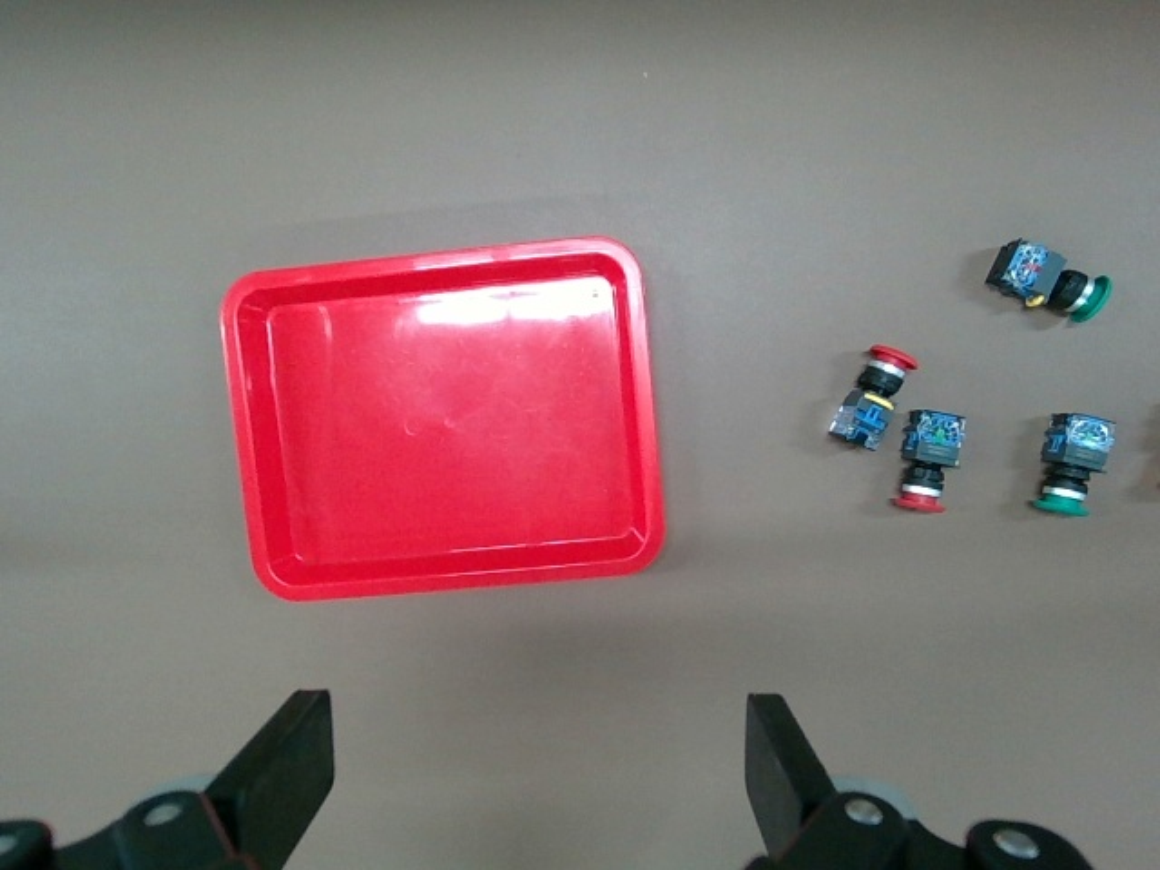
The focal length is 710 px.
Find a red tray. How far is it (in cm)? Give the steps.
Location: (444, 425)
Edges: (238, 441), (651, 401)
Size in the image = sqrt((651 - 238)^2 + (441 - 401)^2) = 415 px
Real size ≈ 33.0 cm
Depth = focal length * real size / size in the image = 710 * 33.0 / 415 = 56.5 cm
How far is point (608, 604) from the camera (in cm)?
58.7
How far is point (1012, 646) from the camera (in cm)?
57.7
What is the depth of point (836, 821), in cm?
10.2
